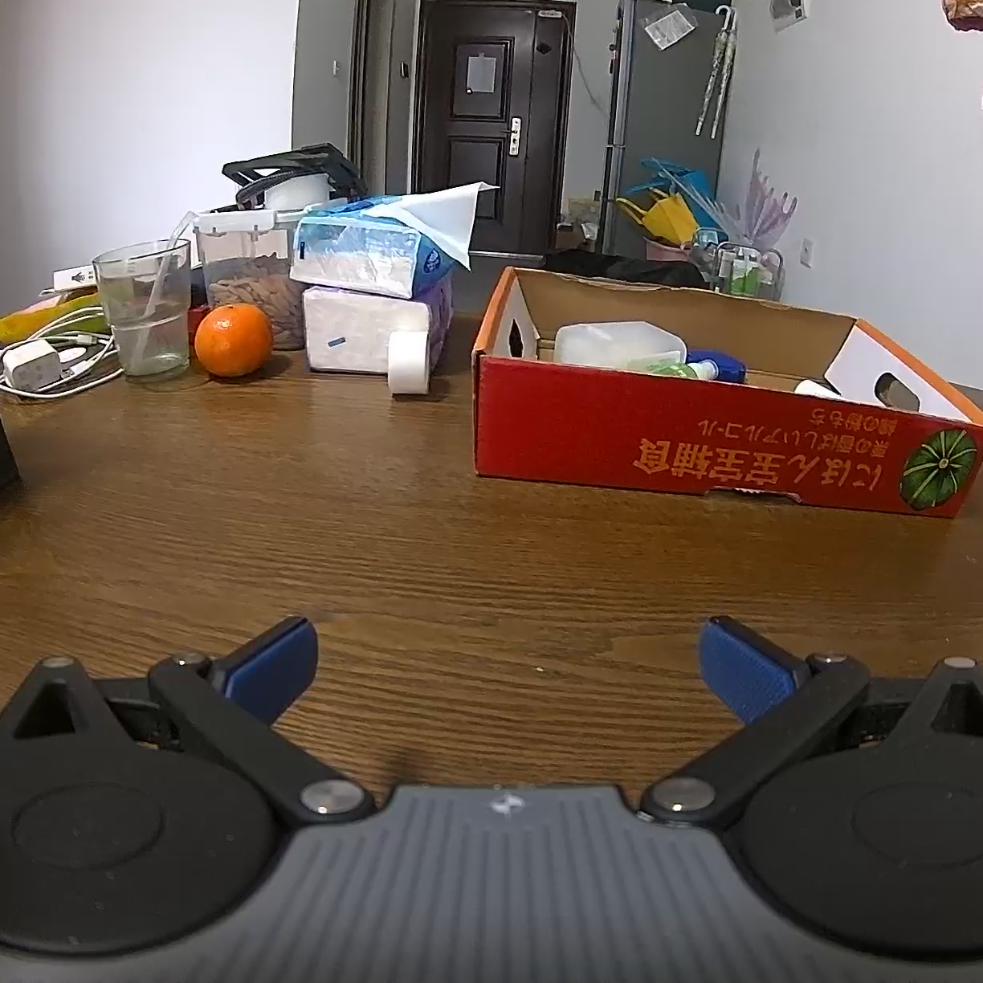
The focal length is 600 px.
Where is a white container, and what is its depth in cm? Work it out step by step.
Location: (613, 346)
Edge pixels: (555, 345), (685, 345)
Span in the image = 685 - 555 = 130 px
Physical span ≈ 10.1 cm
Distance = focal length · physical span / span in the image = 600 · 10.1 / 130 = 46.6 cm
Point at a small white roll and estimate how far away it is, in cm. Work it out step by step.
Location: (408, 346)
Edge pixels: (408, 331), (408, 393)
Span in the image = 393 - 331 = 62 px
Physical span ≈ 4.4 cm
Distance = focal length · physical span / span in the image = 600 · 4.4 / 62 = 42.6 cm
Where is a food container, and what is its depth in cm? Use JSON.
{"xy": [242, 248], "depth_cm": 44.4}
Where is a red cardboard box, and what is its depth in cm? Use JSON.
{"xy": [555, 422], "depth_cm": 31.2}
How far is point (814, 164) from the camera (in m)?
1.581
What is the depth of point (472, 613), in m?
0.244
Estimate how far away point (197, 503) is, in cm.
29.5
